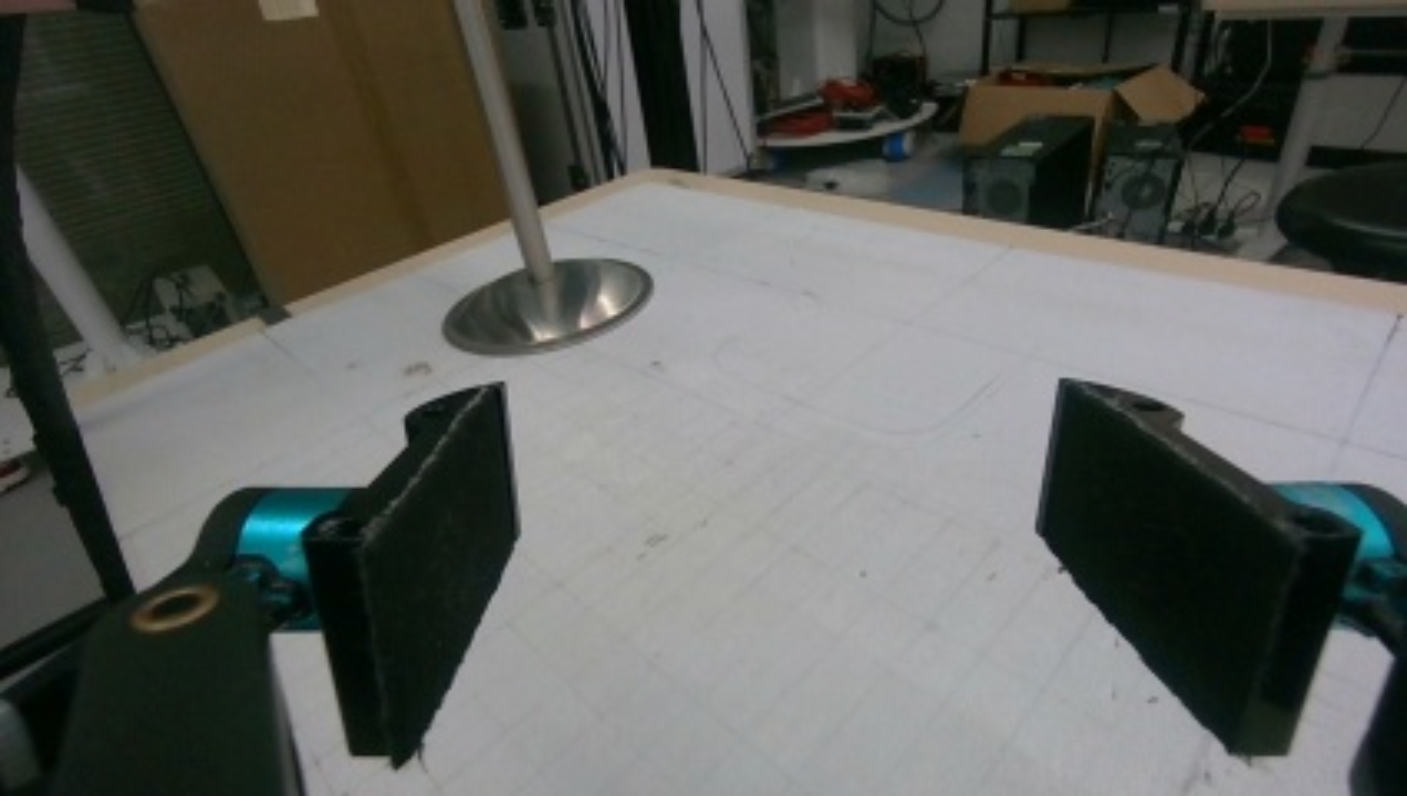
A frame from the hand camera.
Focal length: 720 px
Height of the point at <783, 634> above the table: 0.0 inches
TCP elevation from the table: 5.4 inches
